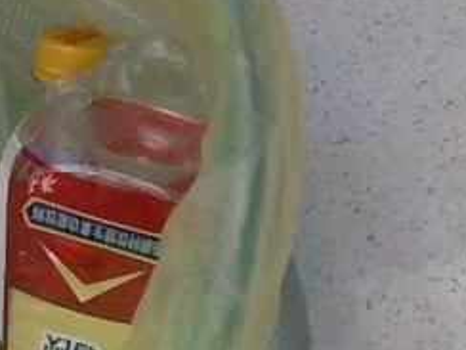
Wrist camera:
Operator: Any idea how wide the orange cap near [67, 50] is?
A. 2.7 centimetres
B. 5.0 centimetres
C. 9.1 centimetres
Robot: A
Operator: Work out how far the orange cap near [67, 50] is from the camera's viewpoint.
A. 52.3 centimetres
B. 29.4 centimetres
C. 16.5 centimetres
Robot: B
